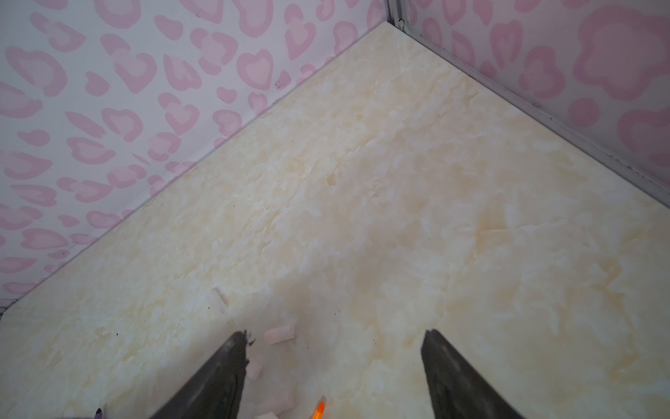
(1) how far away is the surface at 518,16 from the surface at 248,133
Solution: 46.1 cm.
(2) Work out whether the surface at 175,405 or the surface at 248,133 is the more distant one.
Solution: The surface at 248,133.
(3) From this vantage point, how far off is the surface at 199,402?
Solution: 6.3 cm.
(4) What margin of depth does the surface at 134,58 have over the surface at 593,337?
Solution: 20.0 cm.
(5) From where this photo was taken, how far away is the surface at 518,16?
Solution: 29.4 cm.
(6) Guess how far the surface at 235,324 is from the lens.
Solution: 31.9 cm.
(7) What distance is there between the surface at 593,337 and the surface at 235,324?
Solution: 37.1 cm.
